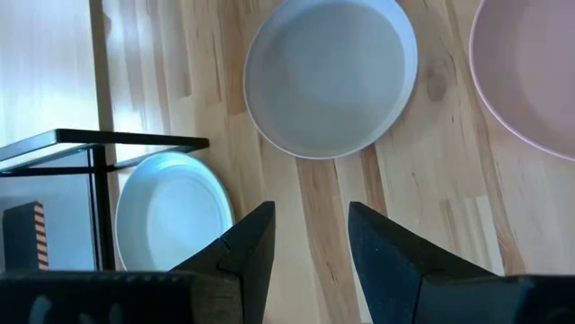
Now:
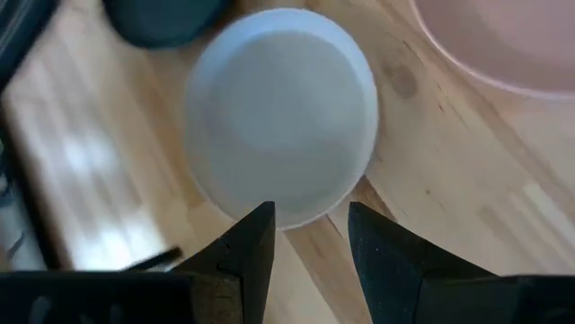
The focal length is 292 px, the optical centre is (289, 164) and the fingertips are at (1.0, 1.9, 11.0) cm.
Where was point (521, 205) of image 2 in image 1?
[469, 209]
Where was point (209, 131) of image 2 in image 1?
[269, 63]
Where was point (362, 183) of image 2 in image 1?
[370, 148]
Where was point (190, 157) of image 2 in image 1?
[245, 75]
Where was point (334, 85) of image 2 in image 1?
[384, 67]
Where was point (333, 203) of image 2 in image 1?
[342, 154]
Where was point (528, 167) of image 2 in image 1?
[488, 185]
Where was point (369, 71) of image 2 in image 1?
[415, 69]
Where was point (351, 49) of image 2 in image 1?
[410, 44]
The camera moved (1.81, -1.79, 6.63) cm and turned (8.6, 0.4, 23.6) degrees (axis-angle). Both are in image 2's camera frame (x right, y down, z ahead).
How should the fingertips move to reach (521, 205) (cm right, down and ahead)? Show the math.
Match in image 1: (469, 209)
Lens distortion: small
With the camera's turn undone = (469, 209) rotated by (-8.6, -0.4, -23.6) degrees = (481, 176)
Shift in x = 481 - 521 = -40 px
Pixels from centre = 481 - 289 = 192 px
Depth = (focal length · move right - pixels from centre · move ahead) / shift = (292 · 1.81 - 192 · 6.63) / (-40) = (528.52 - 1272.96) / (-40) = -744.44 / (-40) = 18.6 cm
Right of the camera ≈ 15.0 cm
Down from the camera ≈ 2.7 cm
From the fingertips = (right, down, depth) - fingertips = (15.0, 2.7, 18.6) - (1.0, 1.9, 11.0) = (14.0, 0.8, 7.6) cm
If I closed now, would that point be between the fingertips? no
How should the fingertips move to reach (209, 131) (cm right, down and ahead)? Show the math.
Match in image 1: (269, 63)
Lens distortion: small
With the camera's turn undone = (269, 63) rotated by (-8.6, -0.4, -23.6) degrees = (239, 125)
Shift in x = 239 - 209 = 30 px
Pixels from centre = 239 - 289 = -50 px
Depth = (focal length · move right - pixels from centre · move ahead) / shift = (292 · 1.81 - (-50) · 6.63) / 30 = (528.52 - (-331.5)) / 30 = 860.02 / 30 = 28.7 cm
Right of the camera = (x - centre x) · depth / focal length = (209 - 289) · 28.7 / 292 = -7.9 cm
Down from the camera = (y - centre y) · depth / focal length = (131 - 164) · 28.7 / 292 = -3.2 cm
From the fingertips = (right, down, depth) - fingertips = (-7.9, -3.2, 28.7) - (1.0, 1.9, 11.0) = (-8.9, -5.1, 17.7) cm
If I closed now, would that point be between the fingertips? no
